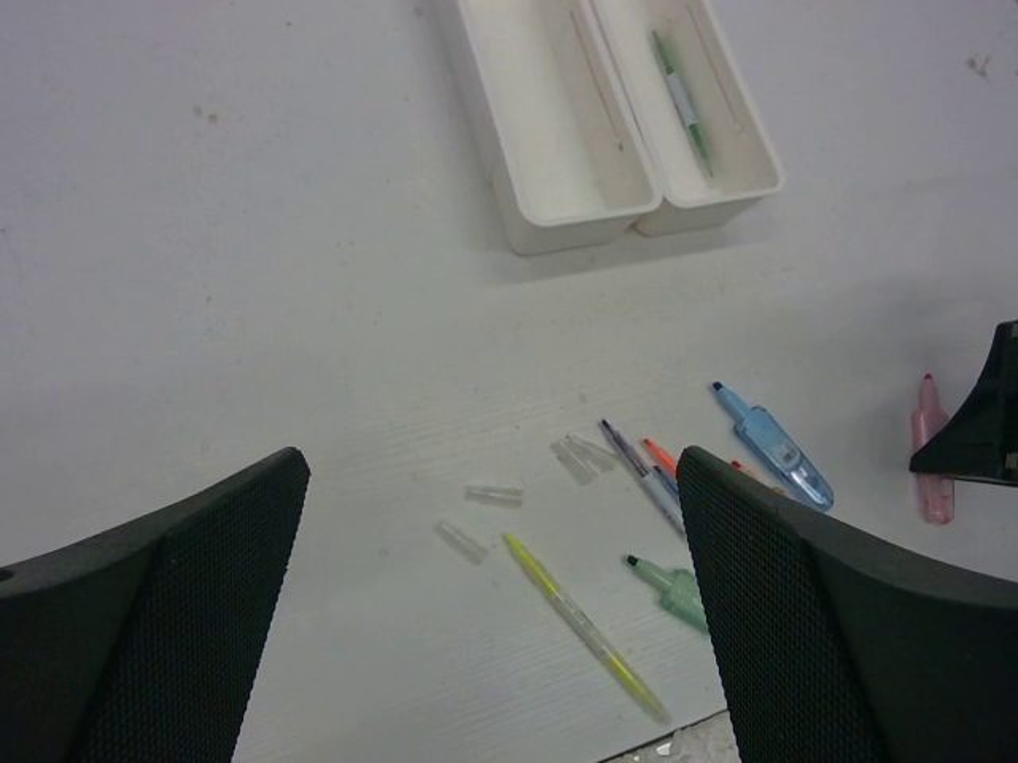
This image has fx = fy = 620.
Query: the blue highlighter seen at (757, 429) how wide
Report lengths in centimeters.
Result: 2.7cm
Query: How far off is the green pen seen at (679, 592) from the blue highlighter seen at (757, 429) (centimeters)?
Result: 12.4cm
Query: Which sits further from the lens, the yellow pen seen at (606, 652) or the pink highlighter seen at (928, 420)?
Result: the pink highlighter
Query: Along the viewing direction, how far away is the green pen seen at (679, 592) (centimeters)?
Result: 38.3cm
